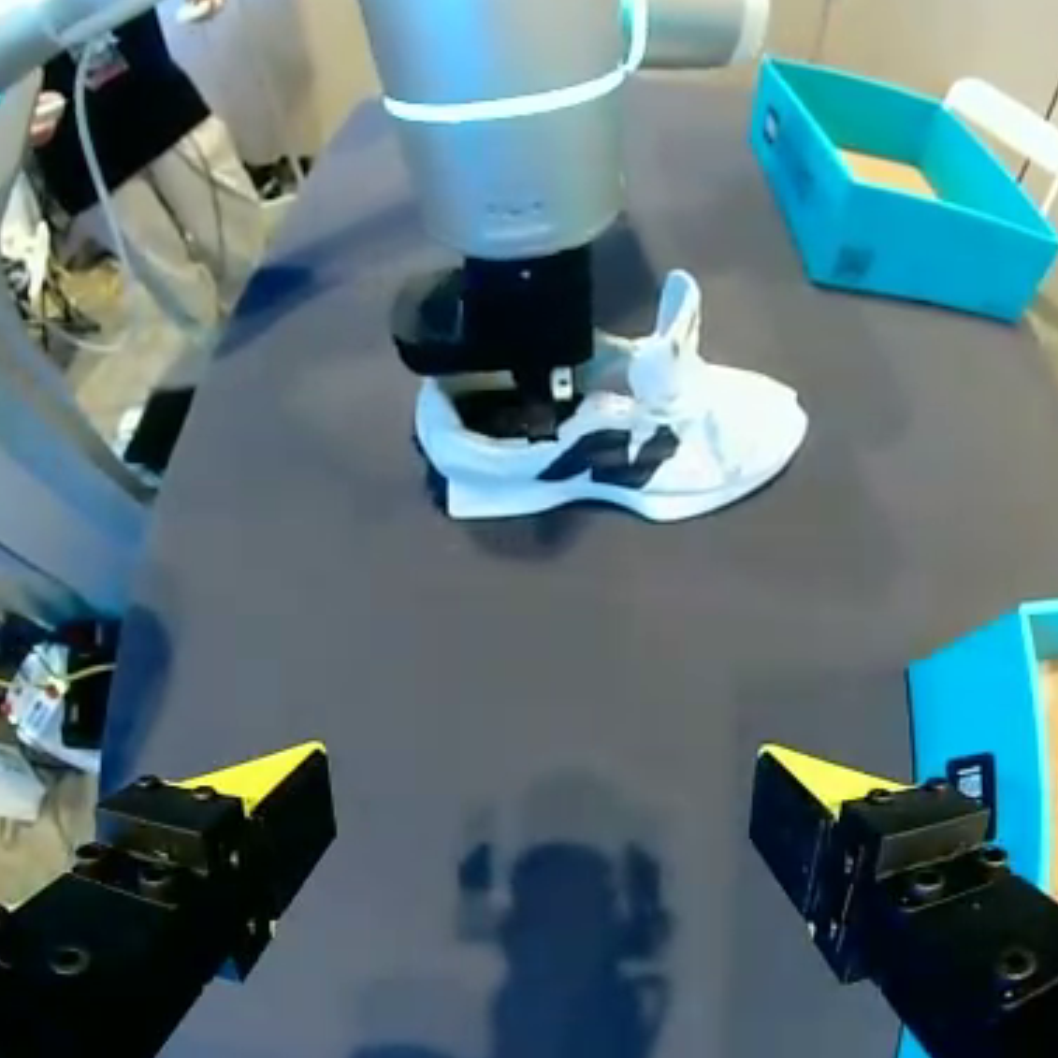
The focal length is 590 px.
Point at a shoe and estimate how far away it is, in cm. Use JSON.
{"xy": [669, 439], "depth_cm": 39.5}
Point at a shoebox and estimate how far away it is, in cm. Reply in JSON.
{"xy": [893, 200], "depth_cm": 42.6}
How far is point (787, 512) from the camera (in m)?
0.44
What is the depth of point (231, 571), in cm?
43.9
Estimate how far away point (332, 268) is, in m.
0.59
